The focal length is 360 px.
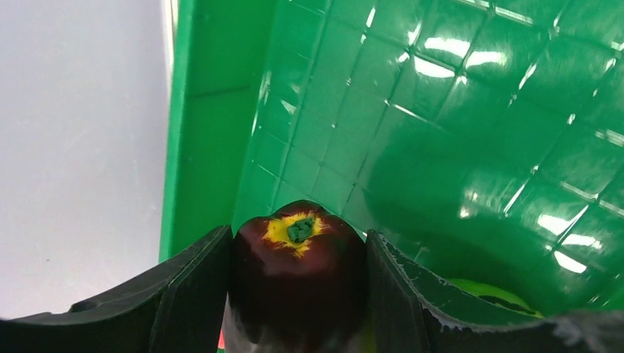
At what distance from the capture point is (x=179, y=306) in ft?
0.28

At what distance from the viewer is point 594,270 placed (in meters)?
0.16

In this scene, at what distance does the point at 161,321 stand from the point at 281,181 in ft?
0.58

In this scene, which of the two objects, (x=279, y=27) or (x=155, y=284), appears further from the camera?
(x=279, y=27)

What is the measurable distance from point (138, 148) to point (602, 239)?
349mm

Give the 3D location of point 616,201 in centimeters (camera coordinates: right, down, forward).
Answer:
(12.9, 1.1, 14.6)

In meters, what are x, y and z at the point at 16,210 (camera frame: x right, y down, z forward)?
(-0.223, 0.025, 0.269)

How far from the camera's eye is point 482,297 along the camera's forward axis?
180 mm

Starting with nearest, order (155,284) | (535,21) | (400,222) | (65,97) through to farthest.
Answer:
1. (155,284)
2. (535,21)
3. (400,222)
4. (65,97)

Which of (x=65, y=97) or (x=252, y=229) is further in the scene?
(x=65, y=97)

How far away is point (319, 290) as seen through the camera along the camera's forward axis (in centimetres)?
11.7

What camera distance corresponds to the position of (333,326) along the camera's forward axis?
0.390 ft

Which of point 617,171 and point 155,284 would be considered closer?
point 155,284

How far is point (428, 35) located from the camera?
0.17 metres

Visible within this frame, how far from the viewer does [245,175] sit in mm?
266

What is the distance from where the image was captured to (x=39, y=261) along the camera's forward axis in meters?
0.30

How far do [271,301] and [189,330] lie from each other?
32 millimetres

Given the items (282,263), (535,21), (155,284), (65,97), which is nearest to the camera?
(155,284)

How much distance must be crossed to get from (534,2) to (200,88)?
17.0 cm

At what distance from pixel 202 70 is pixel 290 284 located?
138 mm

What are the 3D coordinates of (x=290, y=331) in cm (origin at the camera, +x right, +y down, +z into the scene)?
(-0.7, 5.1, 11.8)

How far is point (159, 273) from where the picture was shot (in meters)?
0.09

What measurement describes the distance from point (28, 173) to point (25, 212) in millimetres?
32
